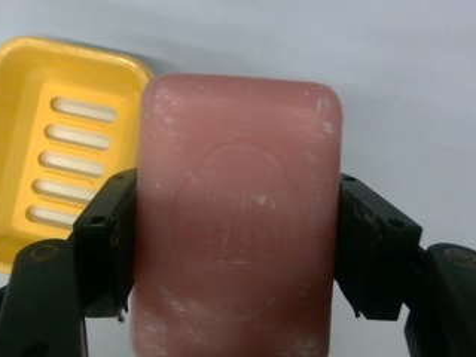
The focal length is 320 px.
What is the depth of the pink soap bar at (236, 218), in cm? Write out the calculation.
Actual span: about 4.5 cm
Endpoints: (137, 213), (335, 223)
Span in pixels = sqrt((335 - 137)^2 + (223 - 213)^2) = 198 px
Depth = focal length * actual span / span in pixels = 320 * 4.5 / 198 = 7.3 cm
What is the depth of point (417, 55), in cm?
20.7
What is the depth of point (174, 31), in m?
0.21
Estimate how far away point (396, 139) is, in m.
0.21
